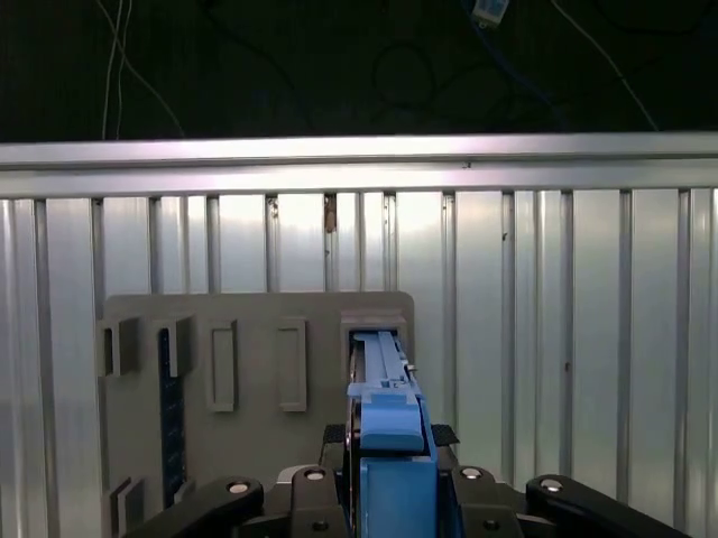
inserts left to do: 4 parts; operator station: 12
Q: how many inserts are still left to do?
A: 4 parts
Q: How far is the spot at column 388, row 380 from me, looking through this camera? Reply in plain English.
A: About 6.1 inches from the camera.
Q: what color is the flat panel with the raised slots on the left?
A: the panel is gray.
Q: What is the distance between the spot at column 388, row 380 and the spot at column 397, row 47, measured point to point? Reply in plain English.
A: It comes to 44.3 inches.
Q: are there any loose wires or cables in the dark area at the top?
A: yes, a few thin cables are visible up there.
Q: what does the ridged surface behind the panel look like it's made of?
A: metal, probably aluminum
